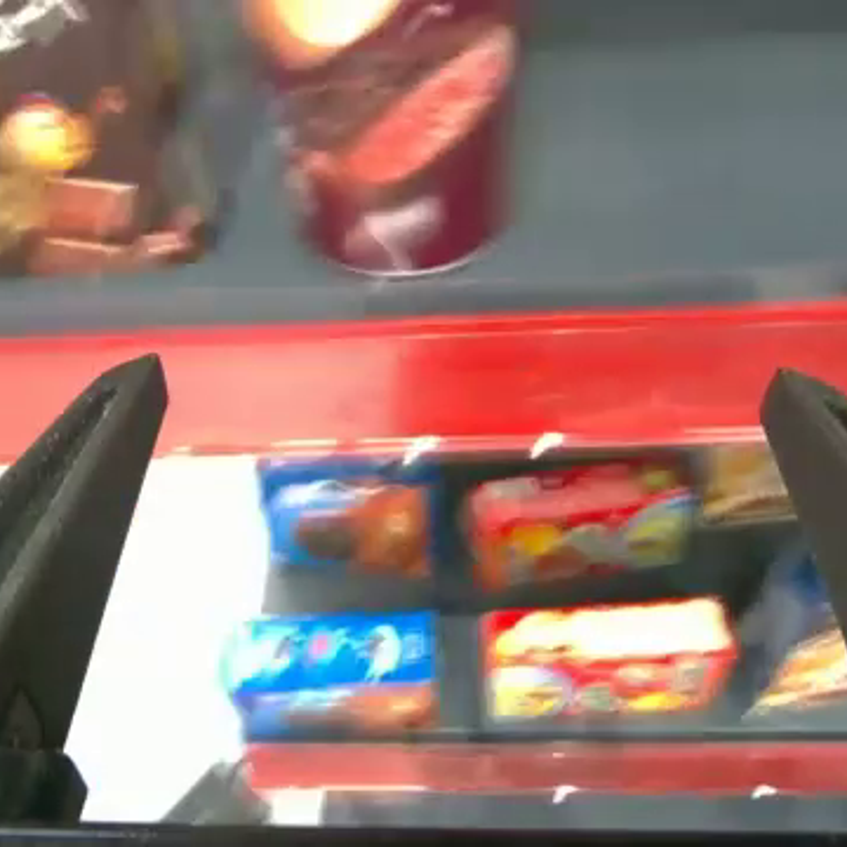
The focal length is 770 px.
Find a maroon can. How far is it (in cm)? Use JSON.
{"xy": [394, 69], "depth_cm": 17.0}
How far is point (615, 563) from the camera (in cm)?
58.4
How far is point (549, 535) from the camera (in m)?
0.553
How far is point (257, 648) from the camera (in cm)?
49.9
